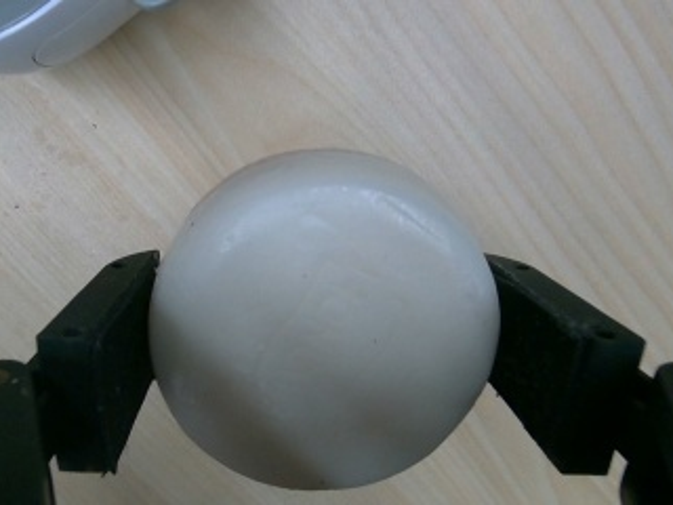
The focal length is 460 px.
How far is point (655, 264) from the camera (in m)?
0.19
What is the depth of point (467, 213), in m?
0.18
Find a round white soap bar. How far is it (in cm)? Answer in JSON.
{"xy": [322, 320], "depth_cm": 7.7}
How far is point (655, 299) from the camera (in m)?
0.19
